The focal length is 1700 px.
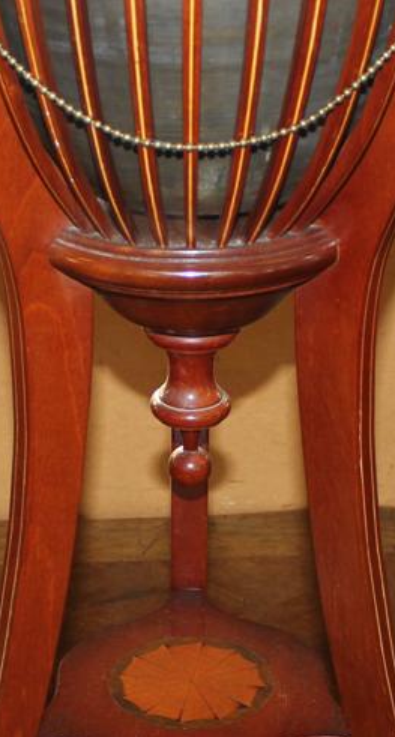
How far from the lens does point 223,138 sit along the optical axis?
100 centimetres

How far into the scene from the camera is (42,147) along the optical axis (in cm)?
104

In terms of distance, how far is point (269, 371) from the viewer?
1.97 m

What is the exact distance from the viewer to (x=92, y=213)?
1.05 metres

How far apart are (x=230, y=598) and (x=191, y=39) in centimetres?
99

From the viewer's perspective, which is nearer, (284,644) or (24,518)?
(24,518)

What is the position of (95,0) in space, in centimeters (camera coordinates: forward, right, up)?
(96, -6, 21)

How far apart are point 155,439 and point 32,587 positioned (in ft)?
2.90

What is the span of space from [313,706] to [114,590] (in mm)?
609

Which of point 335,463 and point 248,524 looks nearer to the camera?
point 335,463

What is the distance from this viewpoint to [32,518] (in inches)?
43.5

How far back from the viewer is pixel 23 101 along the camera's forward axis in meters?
1.01

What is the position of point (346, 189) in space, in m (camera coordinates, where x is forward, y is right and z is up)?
(1.05, 0.09, 0.11)

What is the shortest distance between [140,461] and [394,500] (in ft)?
1.03

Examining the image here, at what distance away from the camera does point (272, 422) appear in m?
2.00

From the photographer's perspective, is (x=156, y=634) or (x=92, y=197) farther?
(x=156, y=634)

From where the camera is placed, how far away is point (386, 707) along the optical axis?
1.12m

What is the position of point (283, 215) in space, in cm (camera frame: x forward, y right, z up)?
(106, 5, 9)

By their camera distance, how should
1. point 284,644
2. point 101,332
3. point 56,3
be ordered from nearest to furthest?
point 56,3
point 284,644
point 101,332

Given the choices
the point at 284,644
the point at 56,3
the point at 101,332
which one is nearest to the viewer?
the point at 56,3

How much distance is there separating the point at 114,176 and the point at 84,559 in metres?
0.94

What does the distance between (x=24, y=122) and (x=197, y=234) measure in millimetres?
129

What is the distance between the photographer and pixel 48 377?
42.4 inches
